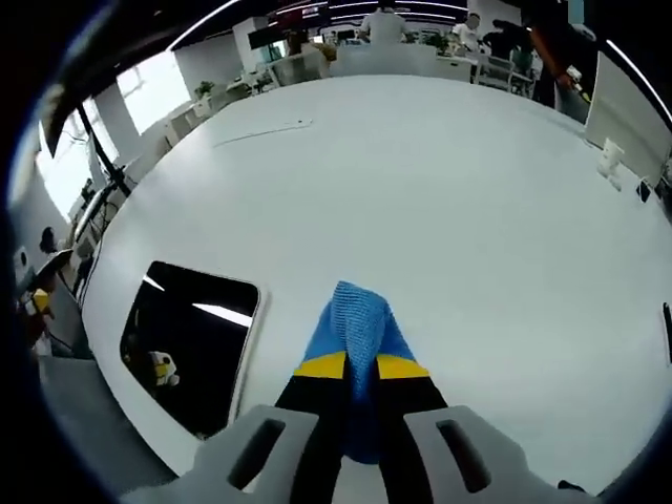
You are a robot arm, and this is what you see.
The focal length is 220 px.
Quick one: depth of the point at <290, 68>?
137.3 centimeters
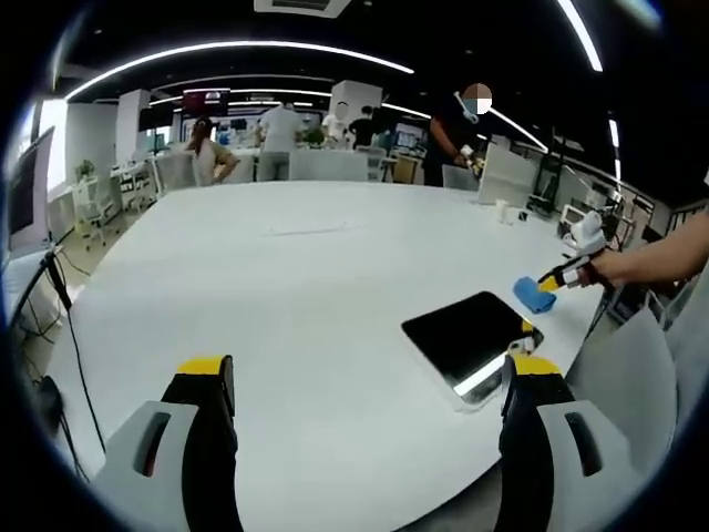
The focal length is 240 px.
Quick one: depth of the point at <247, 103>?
392.6 centimeters
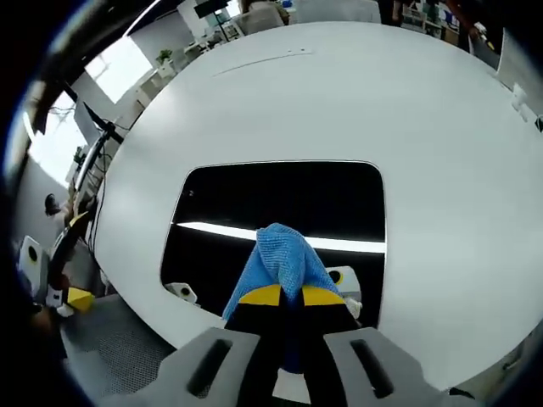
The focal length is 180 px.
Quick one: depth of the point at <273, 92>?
25.2 centimeters
